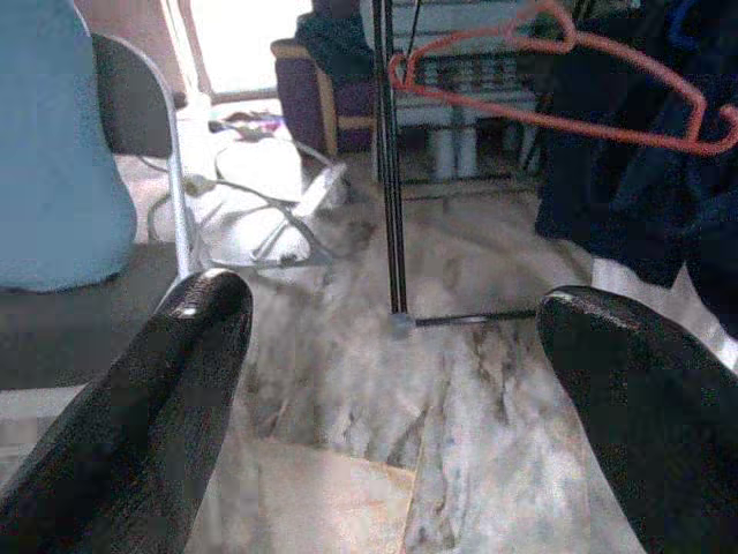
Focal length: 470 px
Q: Distance of point (x=432, y=427) from the lens? Reply in plain English.
A: It's about 94.9 centimetres away.
Q: What's farther from the viewpoint: point (x=428, y=521) or point (x=680, y=339)? Reply in plain English.
A: Point (x=428, y=521) is the more distant one.
Q: Please report the distance between the lens and point (x=287, y=488). Reply in plain English.
A: Estimated at 86.0 centimetres.
Q: Which sits in front relative to the camera, point (x=596, y=330) or point (x=231, y=532)? Reply in plain English.
A: Closer: point (x=596, y=330)
Q: Find the distance between point (x=262, y=461) and the camera. Reply in plain English.
A: 90.4 centimetres, roughly.
